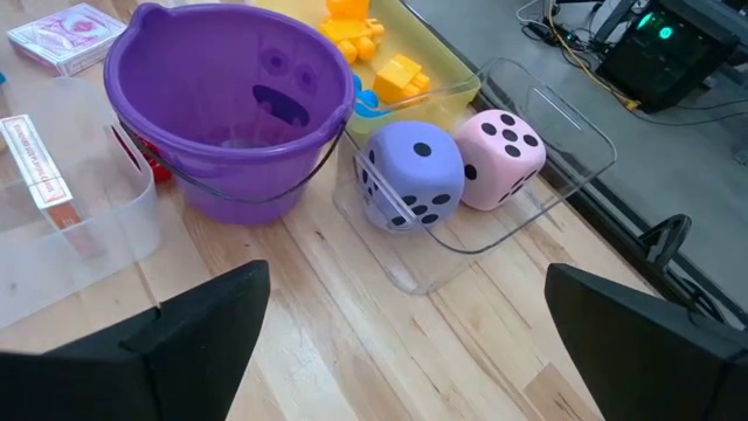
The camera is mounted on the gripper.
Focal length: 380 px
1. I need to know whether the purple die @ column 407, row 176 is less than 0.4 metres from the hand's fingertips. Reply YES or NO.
YES
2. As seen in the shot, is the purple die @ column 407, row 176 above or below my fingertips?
Above.
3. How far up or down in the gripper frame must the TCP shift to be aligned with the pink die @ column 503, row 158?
Down 1.0 inches.
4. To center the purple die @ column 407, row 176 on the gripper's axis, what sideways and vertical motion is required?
Right 0.7 inches; down 1.1 inches.
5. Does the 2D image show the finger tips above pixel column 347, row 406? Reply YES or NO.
YES.
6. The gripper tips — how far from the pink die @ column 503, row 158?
About 11.5 inches.
